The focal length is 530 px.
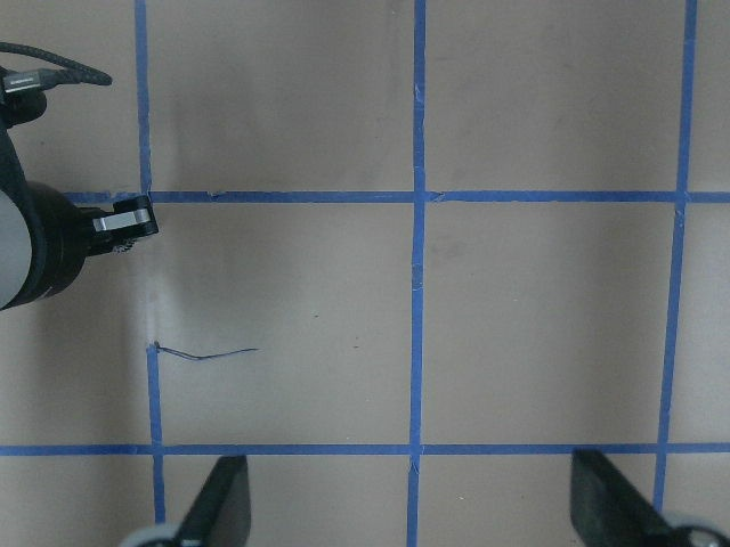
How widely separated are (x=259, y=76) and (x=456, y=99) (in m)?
0.176

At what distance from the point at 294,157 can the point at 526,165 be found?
0.685 ft

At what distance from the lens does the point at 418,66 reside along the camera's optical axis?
1.528 ft

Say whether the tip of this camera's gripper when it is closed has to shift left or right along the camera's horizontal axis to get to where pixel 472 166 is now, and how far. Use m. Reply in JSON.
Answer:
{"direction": "right", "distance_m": 0.080}

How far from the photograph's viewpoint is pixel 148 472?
50.7cm

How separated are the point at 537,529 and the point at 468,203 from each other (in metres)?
0.327

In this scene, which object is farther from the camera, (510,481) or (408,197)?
(510,481)

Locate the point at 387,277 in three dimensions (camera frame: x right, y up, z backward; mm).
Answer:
(14, -7, -488)

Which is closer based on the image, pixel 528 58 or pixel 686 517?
pixel 528 58

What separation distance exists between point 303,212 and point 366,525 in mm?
311

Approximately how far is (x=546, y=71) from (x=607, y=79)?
55mm

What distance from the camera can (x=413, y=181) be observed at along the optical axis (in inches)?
18.80

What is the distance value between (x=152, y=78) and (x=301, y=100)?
0.436 feet

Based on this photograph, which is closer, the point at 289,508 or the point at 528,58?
the point at 528,58

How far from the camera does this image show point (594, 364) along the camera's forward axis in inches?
19.65

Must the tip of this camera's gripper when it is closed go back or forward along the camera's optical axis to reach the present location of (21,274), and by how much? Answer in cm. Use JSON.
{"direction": "forward", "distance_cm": 10.4}

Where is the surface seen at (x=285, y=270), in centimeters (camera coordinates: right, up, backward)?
(-7.9, -0.1, -48.6)

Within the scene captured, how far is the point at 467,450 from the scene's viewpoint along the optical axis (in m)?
0.508

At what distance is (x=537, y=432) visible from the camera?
50.7 centimetres

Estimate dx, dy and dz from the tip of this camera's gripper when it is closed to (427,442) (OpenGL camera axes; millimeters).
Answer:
(42, -106, -347)

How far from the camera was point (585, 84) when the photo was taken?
1.538 feet

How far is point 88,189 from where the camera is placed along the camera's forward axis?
475 millimetres

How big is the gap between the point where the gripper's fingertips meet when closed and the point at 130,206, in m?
0.285

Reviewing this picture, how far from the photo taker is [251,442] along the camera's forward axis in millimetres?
505

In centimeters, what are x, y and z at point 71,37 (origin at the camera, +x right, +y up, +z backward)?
(-26.4, 20.5, -46.0)
